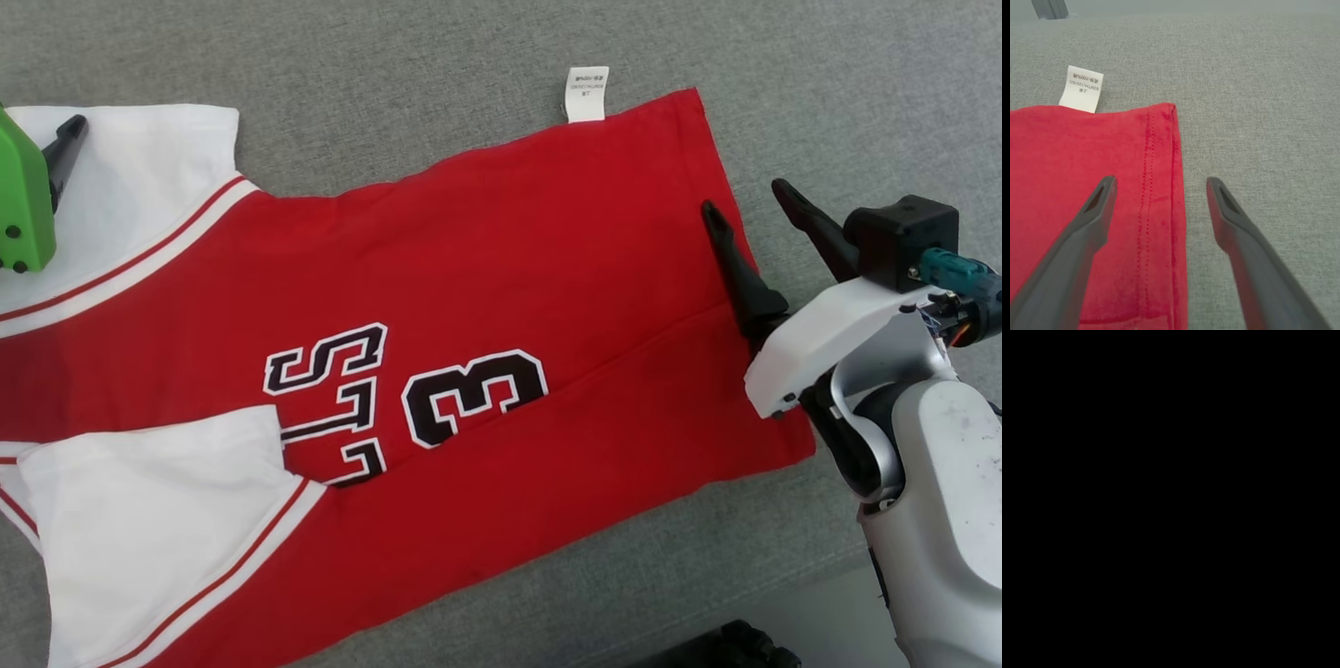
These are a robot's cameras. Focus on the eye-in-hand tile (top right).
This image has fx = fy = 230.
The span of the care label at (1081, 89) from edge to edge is 1 in.
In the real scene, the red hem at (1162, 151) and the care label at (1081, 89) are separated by 3 in, point to point.
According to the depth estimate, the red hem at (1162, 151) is 6 in from the camera.
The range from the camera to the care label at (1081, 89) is 7 in.
